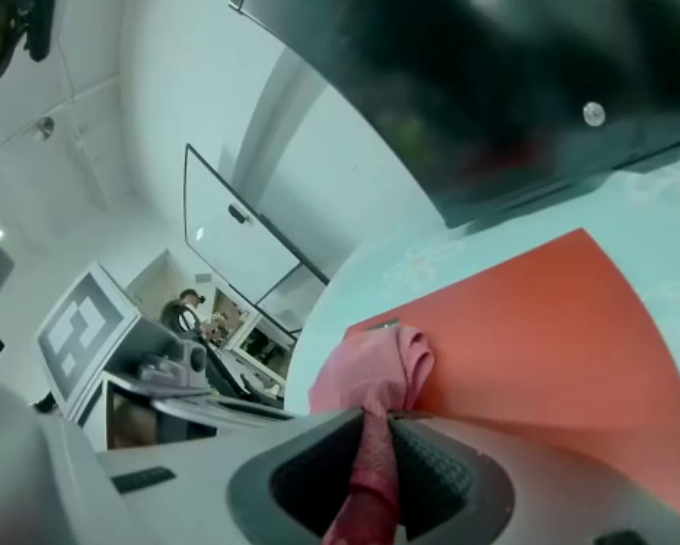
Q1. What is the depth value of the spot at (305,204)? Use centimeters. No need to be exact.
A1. The spot at (305,204) sits about 128 cm away.

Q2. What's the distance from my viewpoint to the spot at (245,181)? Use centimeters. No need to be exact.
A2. 137 cm.

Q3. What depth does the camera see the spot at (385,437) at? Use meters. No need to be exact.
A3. The depth is 0.09 m.

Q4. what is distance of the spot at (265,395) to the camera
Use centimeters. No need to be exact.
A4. About 96 cm.

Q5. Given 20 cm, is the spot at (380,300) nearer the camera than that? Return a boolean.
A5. false

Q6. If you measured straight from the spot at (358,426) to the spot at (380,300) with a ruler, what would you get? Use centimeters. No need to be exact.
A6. They're about 25 cm apart.

